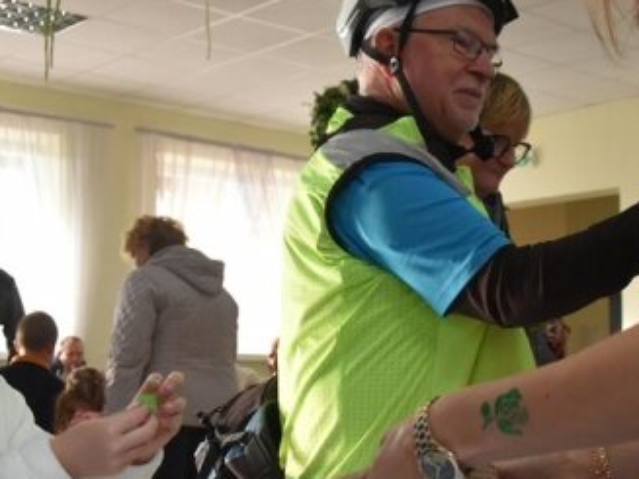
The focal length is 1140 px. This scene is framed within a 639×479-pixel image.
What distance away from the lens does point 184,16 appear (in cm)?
718

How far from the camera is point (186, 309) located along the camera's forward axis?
175 inches

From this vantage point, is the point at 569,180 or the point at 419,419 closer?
the point at 419,419

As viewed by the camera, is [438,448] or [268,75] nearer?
[438,448]

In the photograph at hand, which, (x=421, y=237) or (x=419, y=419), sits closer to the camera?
(x=419, y=419)

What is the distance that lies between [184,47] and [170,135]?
1.78 metres

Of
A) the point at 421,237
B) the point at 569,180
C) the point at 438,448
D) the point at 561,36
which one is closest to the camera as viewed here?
the point at 438,448

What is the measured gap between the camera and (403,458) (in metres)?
0.92

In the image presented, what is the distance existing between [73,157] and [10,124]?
53 centimetres

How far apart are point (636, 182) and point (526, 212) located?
133 inches

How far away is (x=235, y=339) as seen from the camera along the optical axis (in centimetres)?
464

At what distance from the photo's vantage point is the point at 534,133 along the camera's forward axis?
386 inches

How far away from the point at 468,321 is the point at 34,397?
3438 millimetres

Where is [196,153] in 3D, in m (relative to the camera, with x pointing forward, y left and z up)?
(9.77, 1.04, 0.72)

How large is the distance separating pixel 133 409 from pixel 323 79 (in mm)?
7380

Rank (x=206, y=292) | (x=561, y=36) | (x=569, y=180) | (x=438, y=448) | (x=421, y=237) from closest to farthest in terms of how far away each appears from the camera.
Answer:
(x=438, y=448)
(x=421, y=237)
(x=206, y=292)
(x=561, y=36)
(x=569, y=180)

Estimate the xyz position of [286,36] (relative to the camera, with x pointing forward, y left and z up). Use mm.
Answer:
(7515, 212, 1309)

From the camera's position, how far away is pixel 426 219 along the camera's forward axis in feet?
4.80

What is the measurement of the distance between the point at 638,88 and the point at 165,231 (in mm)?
5239

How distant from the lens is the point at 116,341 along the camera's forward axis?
4452 millimetres

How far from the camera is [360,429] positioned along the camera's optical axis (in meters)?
1.54

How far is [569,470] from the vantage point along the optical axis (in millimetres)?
1190

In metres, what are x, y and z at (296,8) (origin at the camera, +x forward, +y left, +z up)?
(6.96, 0.14, 1.37)
